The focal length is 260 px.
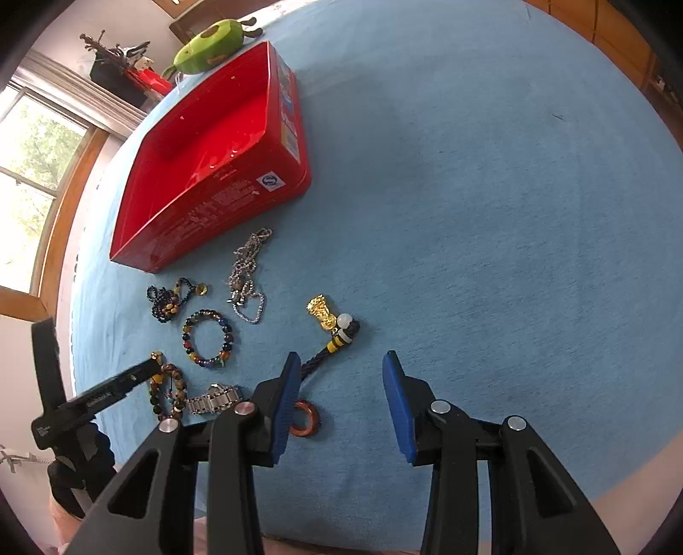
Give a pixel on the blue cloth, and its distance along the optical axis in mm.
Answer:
[491, 192], 153 mm

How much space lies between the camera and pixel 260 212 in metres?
0.216

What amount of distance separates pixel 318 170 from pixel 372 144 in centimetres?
5.1

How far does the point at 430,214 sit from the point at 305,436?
0.181 meters

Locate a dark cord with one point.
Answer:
[313,363]

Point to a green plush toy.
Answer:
(209,45)

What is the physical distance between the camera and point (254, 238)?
0.210m

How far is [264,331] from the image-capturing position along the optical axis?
0.196 m

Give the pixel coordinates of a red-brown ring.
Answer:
(305, 421)

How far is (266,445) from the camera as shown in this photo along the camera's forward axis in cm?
6.4

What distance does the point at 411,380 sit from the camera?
94 mm

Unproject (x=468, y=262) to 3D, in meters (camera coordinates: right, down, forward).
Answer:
(0.080, -0.018, 0.153)

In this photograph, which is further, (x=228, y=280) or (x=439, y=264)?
(x=228, y=280)

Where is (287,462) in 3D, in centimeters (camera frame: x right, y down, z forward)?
(-4.3, 13.4, 17.0)

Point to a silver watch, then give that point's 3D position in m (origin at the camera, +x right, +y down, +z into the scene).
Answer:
(214,399), at (-0.107, 0.091, 0.187)

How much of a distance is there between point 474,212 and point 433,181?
38 millimetres

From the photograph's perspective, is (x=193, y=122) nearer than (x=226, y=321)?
No

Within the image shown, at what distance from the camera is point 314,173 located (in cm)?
20.6

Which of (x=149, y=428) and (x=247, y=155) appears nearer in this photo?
(x=247, y=155)

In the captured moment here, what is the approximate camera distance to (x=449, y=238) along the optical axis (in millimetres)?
160

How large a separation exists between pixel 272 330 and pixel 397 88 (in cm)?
25.2

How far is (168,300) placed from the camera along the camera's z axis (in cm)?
24.2
